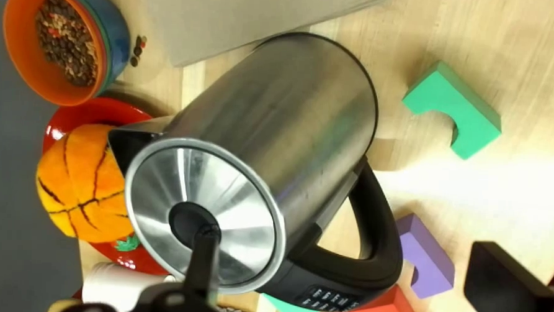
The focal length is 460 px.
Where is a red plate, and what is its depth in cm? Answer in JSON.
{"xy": [103, 110], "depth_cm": 53.2}
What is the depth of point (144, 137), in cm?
29.4
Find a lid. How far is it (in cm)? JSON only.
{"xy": [195, 190], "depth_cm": 27.3}
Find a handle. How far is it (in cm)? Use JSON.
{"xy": [374, 271], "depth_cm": 33.4}
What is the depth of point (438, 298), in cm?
51.1
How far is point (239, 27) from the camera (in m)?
0.433
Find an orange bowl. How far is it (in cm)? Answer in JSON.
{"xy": [40, 72], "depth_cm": 50.5}
